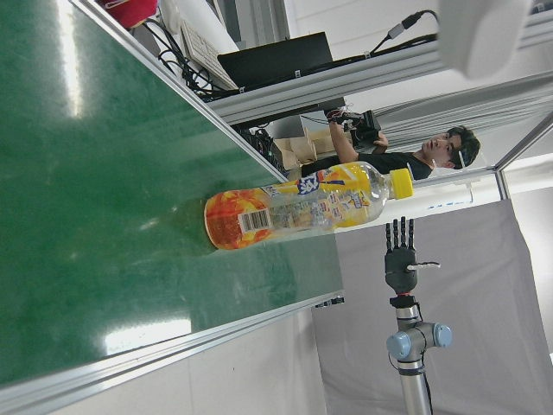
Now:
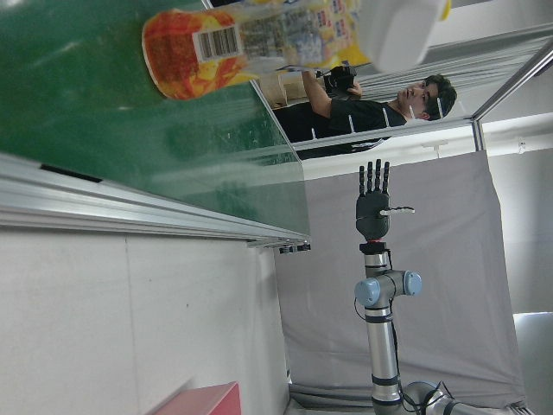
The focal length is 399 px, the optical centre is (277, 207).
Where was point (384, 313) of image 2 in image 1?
[415, 366]
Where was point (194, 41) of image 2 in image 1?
[239, 220]
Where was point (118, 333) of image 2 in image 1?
[180, 401]
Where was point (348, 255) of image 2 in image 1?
[382, 303]
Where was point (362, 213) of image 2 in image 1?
[391, 267]
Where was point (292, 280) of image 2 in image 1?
[329, 329]
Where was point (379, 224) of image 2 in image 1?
[408, 278]
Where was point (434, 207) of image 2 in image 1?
[463, 256]
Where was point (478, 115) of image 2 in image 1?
[500, 166]
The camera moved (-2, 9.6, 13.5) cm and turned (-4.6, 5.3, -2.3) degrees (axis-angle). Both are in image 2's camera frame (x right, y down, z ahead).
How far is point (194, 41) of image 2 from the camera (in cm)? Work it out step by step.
In image 1: (239, 220)
Lens distortion: small
Corrected for the turn = (239, 220) rotated by (4.6, -5.3, 2.3) degrees = (201, 186)
Parallax in y = 186 - 41 = 145 px
Pixels from centre = 186 - 207 = -21 px
Depth = (focal length * move down - pixels from centre * move ahead) / parallax = (399 * 9.6 - (-21) * 13.5) / 145 = (3830.4 - (-283.5)) / 145 = 4113.9 / 145 = 28.4 cm
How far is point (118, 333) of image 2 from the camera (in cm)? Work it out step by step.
In image 1: (180, 401)
Lens distortion: small
Corrected for the turn = (180, 401) rotated by (4.6, -5.3, 2.3) degrees = (137, 363)
Parallax in y = 363 - 333 = 30 px
Pixels from centre = 363 - 207 = 156 px
Depth = (focal length * move down - pixels from centre * move ahead) / parallax = (399 * 9.6 - 156 * 13.5) / 30 = (3830.4 - 2106) / 30 = 1724.4 / 30 = 57.5 cm
